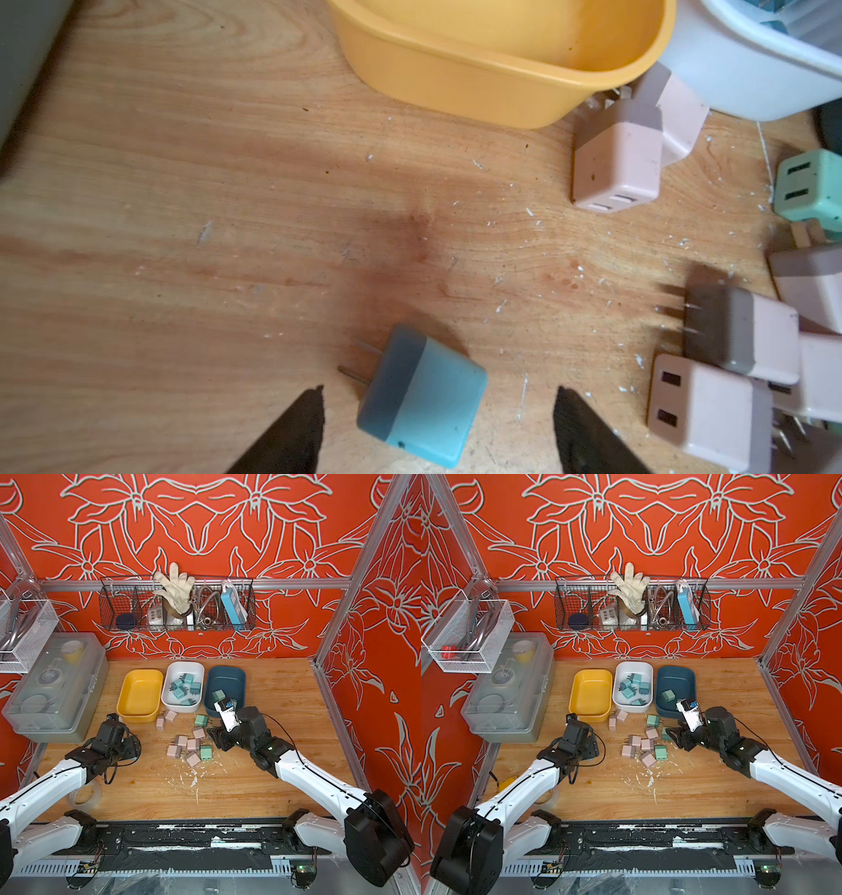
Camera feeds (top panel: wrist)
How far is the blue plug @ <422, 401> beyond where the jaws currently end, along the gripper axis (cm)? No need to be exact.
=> 2 cm
